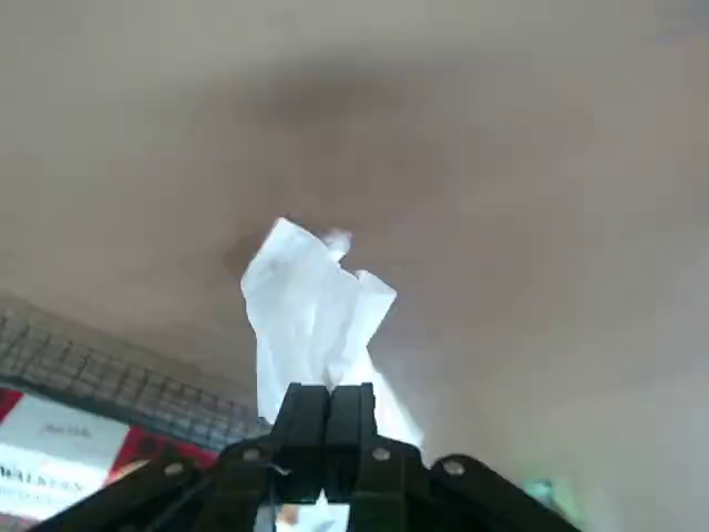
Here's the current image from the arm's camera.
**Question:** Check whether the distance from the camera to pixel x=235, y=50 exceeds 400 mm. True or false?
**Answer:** false

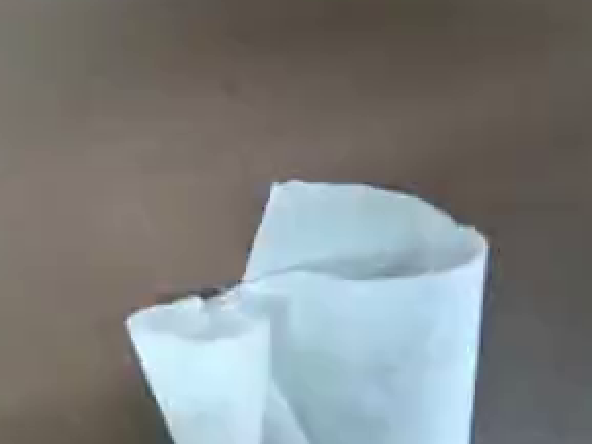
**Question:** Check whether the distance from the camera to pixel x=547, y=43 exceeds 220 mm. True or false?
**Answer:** false

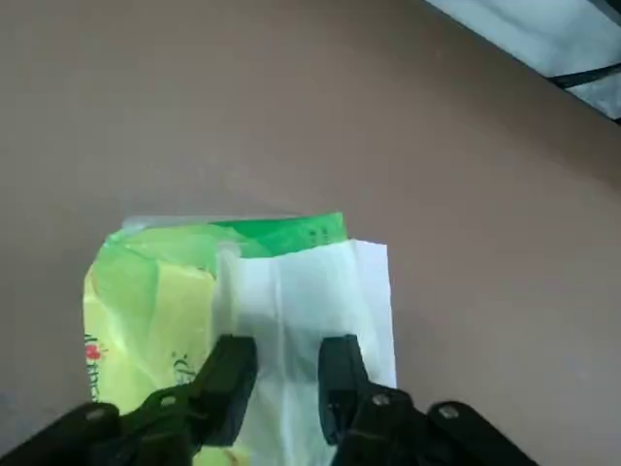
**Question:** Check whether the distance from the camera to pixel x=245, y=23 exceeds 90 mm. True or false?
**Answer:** true

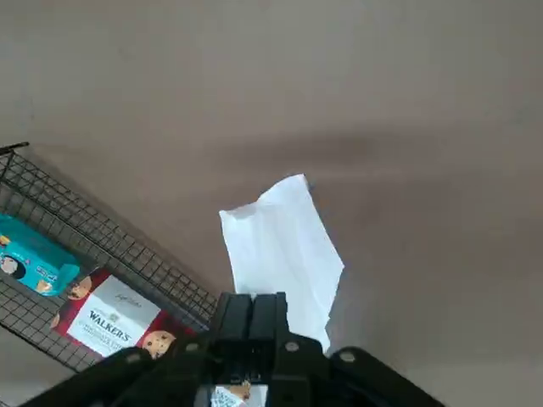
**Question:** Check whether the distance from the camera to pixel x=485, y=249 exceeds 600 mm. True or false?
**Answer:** false

